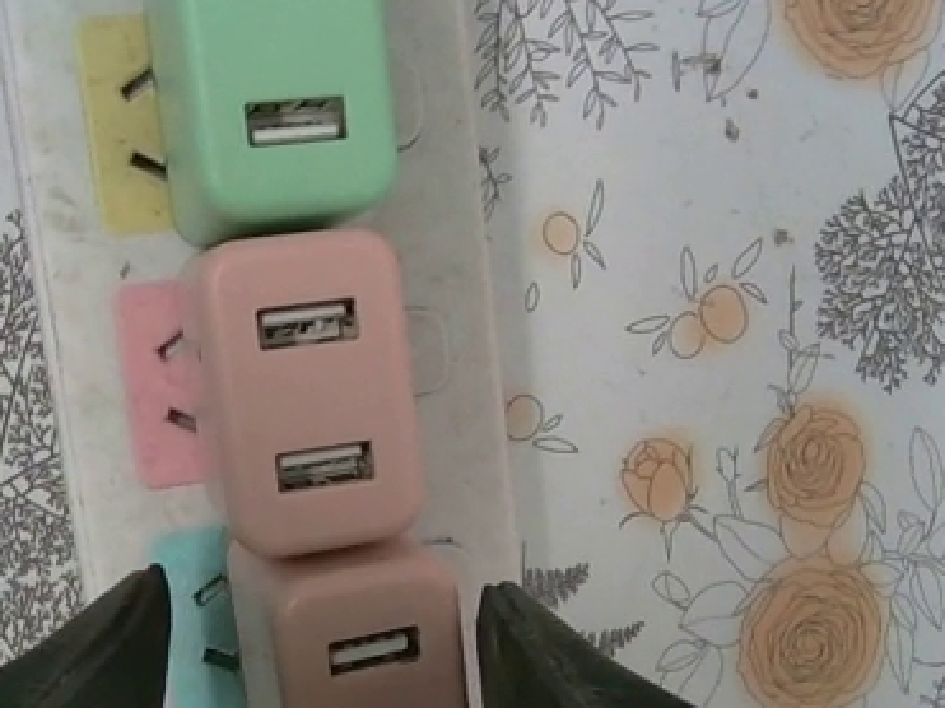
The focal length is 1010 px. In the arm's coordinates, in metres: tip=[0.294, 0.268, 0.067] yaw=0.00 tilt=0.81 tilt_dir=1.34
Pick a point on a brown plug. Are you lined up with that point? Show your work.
Brown plug: pixel (355, 691)
Where the gripper would land if it went straight down: (322, 601)
Error right in the picture ~ 0.000 m
Error up in the picture ~ -0.008 m
Picture right, in the arm's axes = (cos(yaw), sin(yaw)) = (cos(0.00), sin(0.00)) = (1.000, 0.000)
Picture up, in the arm's axes = (-sin(yaw), cos(yaw)) = (0.000, 1.000)
Move = error right * picture right + error up * picture up = 0.000 * (1.000, 0.000) + (-0.008) * (0.000, 1.000) = (0.000, -0.008) m
Goal = tip + move = (0.294, 0.268) + (0.000, -0.008) = (0.294, 0.260) m
Distance to move = sqrt(0.000**2 + (-0.008)**2) = 0.008 m
Lined up (within 0.02 m)? 0.008 < 0.02, so yes
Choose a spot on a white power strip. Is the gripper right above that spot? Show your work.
White power strip: pixel (62, 248)
Where the gripper would land if it went straight down: (322, 601)
Error right in the picture ~ -0.037 m
Error up in the picture ~ 0.054 m
Picture right, in the arm's axes = (cos(yaw), sin(yaw)) = (cos(0.00), sin(0.00)) = (1.000, 0.000)
Picture up, in the arm's axes = (-sin(yaw), cos(yaw)) = (0.000, 1.000)
Move = error right * picture right + error up * picture up = -0.037 * (1.000, 0.000) + 0.054 * (0.000, 1.000) = (-0.037, 0.054) m
Goal = tip + move = (0.294, 0.268) + (-0.037, 0.054) = (0.257, 0.322) m
Distance to move = sqrt((-0.037)**2 + 0.054**2) = 0.065 m
Lined up (within 0.02 m)? 0.065 >= 0.02, so no
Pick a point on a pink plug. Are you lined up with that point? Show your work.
Pink plug: pixel (306, 388)
Where the gripper would land if it went straight down: (322, 601)
Error right in the picture ~ -0.006 m
Error up in the picture ~ 0.031 m
Picture right, in the arm's axes = (cos(yaw), sin(yaw)) = (cos(0.00), sin(0.00)) = (1.000, 0.000)
Picture up, in the arm's axes = (-sin(yaw), cos(yaw)) = (0.000, 1.000)
Move = error right * picture right + error up * picture up = -0.006 * (1.000, 0.000) + 0.031 * (0.000, 1.000) = (-0.006, 0.031) m
Goal = tip + move = (0.294, 0.268) + (-0.006, 0.031) = (0.288, 0.299) m
Distance to move = sqrt((-0.006)**2 + 0.031**2) = 0.032 m
Lined up (within 0.02 m)? 0.032 >= 0.02, so no
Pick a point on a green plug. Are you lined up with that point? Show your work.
Green plug: pixel (271, 44)
Where the gripper would land if it went straight down: (322, 601)
Error right in the picture ~ -0.011 m
Error up in the picture ~ 0.072 m
Picture right, in the arm's axes = (cos(yaw), sin(yaw)) = (cos(0.00), sin(0.00)) = (1.000, 0.000)
Picture up, in the arm's axes = (-sin(yaw), cos(yaw)) = (0.000, 1.000)
Move = error right * picture right + error up * picture up = -0.011 * (1.000, 0.000) + 0.072 * (0.000, 1.000) = (-0.011, 0.072) m
Goal = tip + move = (0.294, 0.268) + (-0.011, 0.072) = (0.283, 0.340) m
Distance to move = sqrt((-0.011)**2 + 0.072**2) = 0.073 m
Lined up (within 0.02 m)? 0.073 >= 0.02, so no
